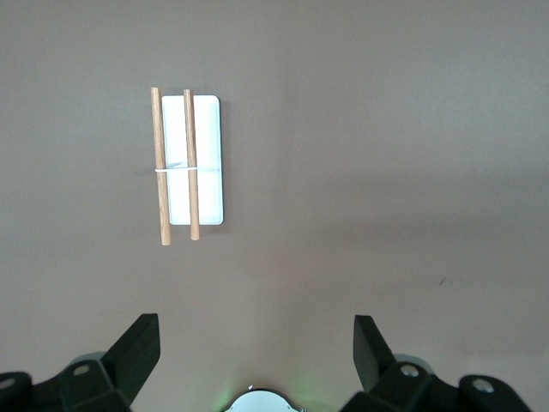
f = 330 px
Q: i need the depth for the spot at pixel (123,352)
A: Around 11.9 cm.
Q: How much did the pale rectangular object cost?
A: Can't tell from the photo.
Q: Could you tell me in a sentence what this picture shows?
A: Two wooden sticks and a pale, flat, rounded rectangular object lie together on a plain greyish surface, with dark gripper parts at the bottom of the view.
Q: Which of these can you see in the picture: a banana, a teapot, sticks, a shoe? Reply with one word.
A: Sticks
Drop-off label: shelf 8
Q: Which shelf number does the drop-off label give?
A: The label gives shelf 8.
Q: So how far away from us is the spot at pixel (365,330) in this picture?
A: Around 13.2 cm.
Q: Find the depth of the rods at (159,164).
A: Around 52.8 cm.
